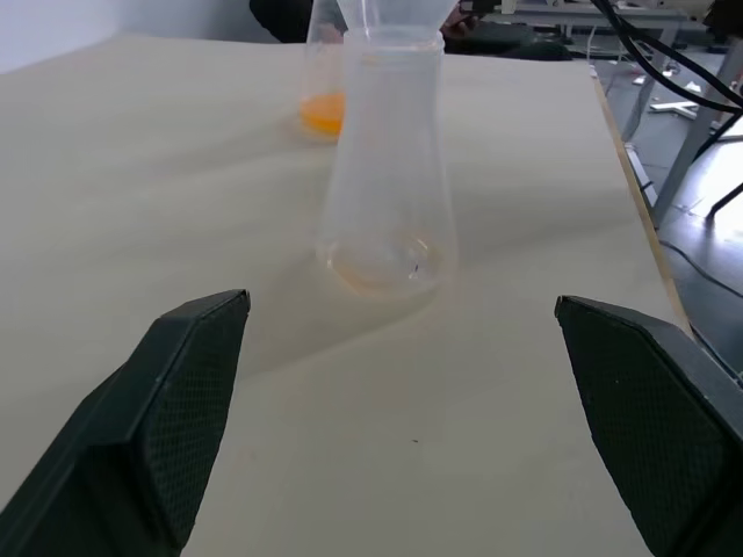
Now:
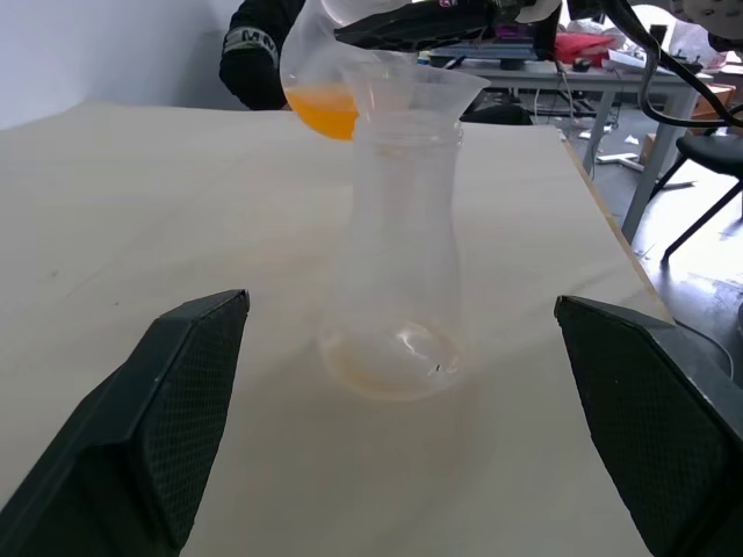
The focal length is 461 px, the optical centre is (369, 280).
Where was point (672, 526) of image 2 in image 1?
on the gripper
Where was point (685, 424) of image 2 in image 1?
on the gripper
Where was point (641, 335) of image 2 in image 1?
on the gripper
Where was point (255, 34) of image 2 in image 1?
out of view
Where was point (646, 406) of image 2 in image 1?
on the gripper
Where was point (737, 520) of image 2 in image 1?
on the gripper
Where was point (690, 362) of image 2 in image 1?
on the gripper
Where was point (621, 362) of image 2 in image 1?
on the gripper
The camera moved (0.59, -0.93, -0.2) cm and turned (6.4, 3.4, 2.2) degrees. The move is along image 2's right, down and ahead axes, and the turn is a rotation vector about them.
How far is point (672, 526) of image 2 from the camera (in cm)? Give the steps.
In image 1: it moves with the camera, so can't triangulate
Estimated depth ≈ 6.5 cm
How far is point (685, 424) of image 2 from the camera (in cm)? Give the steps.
In image 1: it moves with the camera, so can't triangulate
Estimated depth ≈ 6.2 cm
